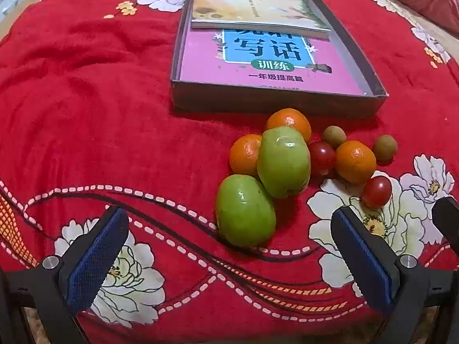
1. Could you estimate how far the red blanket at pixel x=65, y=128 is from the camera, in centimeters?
20 cm
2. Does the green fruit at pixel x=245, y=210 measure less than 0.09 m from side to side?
yes
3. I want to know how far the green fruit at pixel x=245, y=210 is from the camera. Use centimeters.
16 cm
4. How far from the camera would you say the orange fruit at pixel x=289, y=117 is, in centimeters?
21 cm
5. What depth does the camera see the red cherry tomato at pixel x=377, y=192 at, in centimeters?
19 cm
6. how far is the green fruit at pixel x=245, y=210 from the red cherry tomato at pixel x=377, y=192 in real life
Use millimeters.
120 mm
